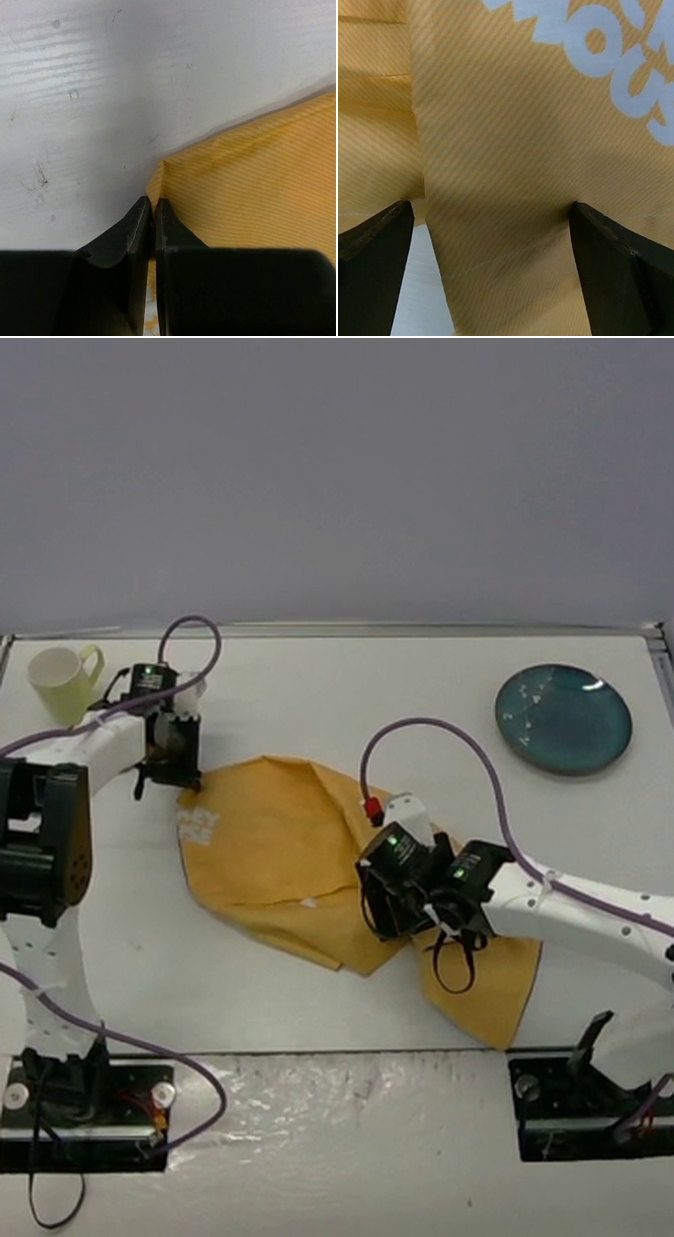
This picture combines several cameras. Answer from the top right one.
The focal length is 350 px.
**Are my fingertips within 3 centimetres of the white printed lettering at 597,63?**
no

